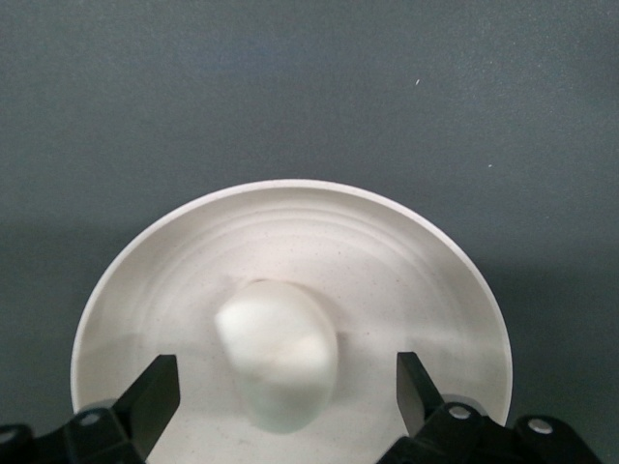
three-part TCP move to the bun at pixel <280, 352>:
0.005 meters left; 0.004 meters up; 0.019 meters forward.
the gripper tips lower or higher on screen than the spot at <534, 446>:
Higher.
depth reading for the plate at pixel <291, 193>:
0.163 meters.
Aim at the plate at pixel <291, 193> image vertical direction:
Up.
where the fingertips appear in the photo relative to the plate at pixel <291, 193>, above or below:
Below.
